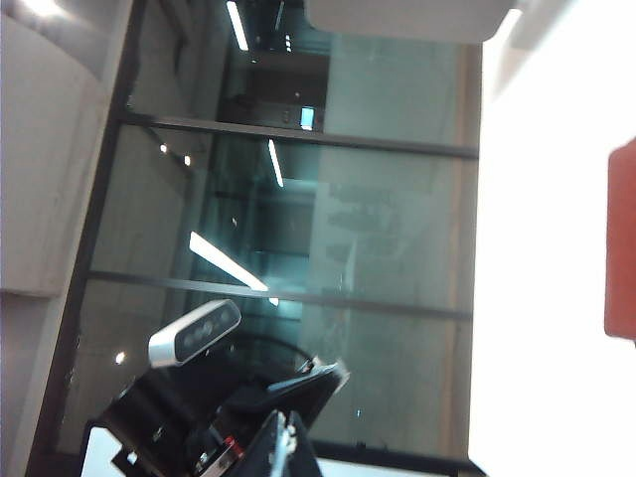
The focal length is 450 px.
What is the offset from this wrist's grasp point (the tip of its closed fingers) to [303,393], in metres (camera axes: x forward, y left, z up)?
(0.211, 0.005, -0.069)

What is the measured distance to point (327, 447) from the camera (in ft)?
3.623

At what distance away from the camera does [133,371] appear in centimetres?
288.1

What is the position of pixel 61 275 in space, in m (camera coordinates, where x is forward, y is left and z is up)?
(2.606, 1.506, -0.222)

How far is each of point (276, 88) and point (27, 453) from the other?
8.775 feet

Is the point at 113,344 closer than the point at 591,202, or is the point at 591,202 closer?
the point at 591,202

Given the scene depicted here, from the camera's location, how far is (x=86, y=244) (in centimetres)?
277.0

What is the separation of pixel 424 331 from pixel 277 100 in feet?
6.125

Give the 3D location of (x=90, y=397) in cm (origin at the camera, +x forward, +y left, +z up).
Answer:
(270.3, 138.5, -95.8)

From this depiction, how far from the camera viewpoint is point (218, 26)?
135.37 inches

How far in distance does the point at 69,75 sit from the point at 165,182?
848mm

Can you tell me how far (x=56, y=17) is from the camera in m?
2.491

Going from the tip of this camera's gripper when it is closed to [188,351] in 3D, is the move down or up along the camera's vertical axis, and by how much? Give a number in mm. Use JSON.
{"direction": "down", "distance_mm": 46}

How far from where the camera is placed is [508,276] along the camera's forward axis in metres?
0.675

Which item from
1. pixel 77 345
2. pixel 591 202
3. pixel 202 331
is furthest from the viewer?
pixel 77 345

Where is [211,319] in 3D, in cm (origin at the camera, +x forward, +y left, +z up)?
(35.0, 8.7, -6.4)

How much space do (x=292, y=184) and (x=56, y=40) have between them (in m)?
1.545

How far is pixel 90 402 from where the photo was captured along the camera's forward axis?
106.33 inches

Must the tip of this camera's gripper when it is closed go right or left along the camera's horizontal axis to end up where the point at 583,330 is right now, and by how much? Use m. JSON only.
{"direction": "right", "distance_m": 0.275}

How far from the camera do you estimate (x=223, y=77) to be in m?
3.340

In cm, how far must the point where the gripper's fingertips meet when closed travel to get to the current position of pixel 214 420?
25.0

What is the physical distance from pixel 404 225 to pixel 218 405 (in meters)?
2.508

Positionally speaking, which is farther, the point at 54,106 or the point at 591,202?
the point at 54,106

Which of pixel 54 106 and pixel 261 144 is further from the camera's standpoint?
pixel 261 144

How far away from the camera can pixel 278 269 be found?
285.6 centimetres

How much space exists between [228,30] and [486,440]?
11.295 feet

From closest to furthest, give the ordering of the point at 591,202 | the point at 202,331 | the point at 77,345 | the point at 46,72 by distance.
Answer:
1. the point at 202,331
2. the point at 591,202
3. the point at 46,72
4. the point at 77,345
